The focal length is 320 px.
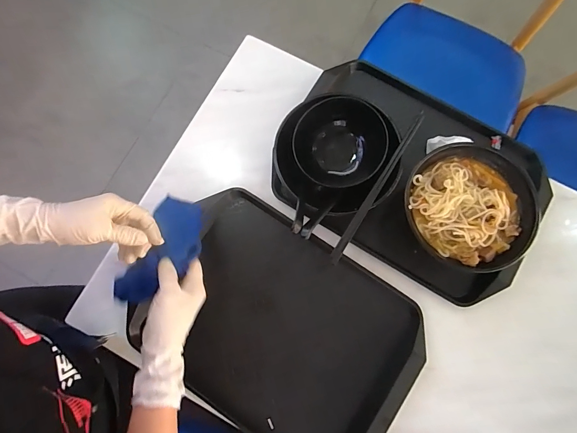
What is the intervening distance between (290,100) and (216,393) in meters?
0.500

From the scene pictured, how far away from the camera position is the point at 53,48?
151.3 centimetres

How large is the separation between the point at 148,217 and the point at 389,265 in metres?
0.373

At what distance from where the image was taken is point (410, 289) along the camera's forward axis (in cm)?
52.6

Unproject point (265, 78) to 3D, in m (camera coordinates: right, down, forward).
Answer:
(-0.042, -0.251, 0.590)

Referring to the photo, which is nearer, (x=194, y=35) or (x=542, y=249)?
(x=542, y=249)

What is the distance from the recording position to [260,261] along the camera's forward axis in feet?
1.773

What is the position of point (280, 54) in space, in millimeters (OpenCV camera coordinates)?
(-14, -301, 602)

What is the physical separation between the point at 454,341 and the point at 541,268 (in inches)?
7.26

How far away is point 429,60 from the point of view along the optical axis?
929 millimetres

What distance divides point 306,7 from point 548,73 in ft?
3.410

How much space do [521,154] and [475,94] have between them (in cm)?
43.3

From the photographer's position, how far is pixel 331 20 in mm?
1395

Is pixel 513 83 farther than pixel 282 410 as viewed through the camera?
Yes

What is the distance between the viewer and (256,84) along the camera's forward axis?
1.930ft

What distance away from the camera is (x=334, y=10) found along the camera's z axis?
54.95 inches

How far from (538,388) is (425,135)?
16.92 inches

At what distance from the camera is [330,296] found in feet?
1.698

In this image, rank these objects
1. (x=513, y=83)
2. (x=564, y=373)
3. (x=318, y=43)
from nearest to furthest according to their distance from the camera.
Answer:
(x=564, y=373)
(x=513, y=83)
(x=318, y=43)

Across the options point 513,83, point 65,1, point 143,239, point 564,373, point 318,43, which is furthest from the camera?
point 65,1

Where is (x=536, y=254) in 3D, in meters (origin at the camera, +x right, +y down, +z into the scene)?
(0.405, 0.061, 0.529)

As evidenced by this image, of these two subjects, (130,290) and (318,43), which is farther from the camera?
(318,43)

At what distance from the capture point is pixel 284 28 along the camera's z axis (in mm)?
1423
